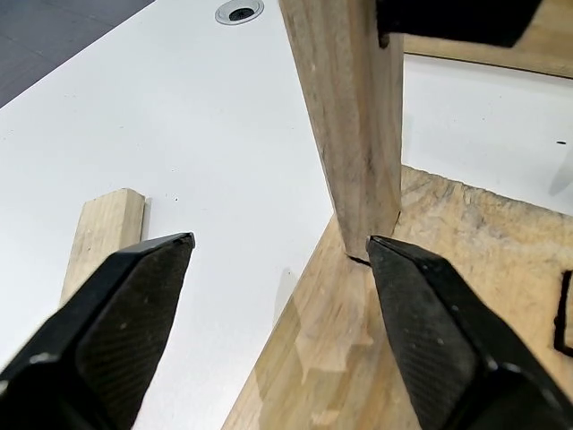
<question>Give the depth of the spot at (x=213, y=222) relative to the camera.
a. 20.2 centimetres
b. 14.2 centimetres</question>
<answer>a. 20.2 centimetres</answer>
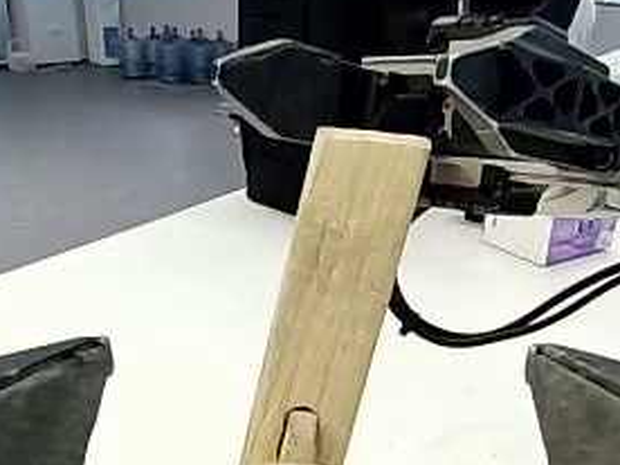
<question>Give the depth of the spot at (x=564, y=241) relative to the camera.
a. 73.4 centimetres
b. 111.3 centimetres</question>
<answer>a. 73.4 centimetres</answer>
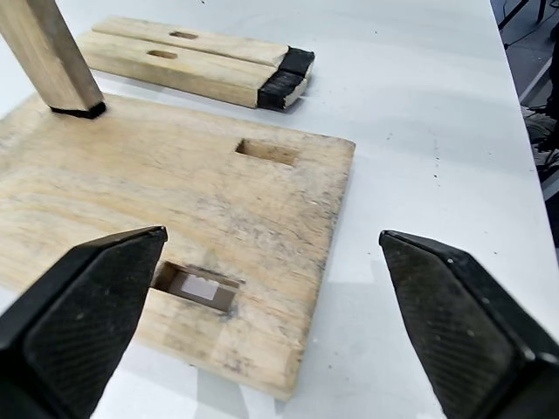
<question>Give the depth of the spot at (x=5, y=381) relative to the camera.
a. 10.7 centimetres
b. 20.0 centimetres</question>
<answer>a. 10.7 centimetres</answer>
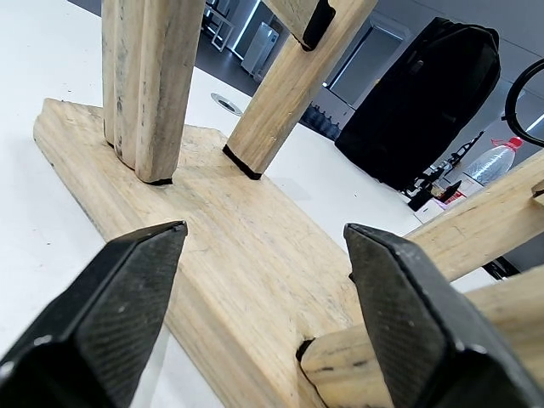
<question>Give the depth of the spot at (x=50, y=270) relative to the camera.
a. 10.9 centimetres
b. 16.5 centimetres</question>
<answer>a. 10.9 centimetres</answer>
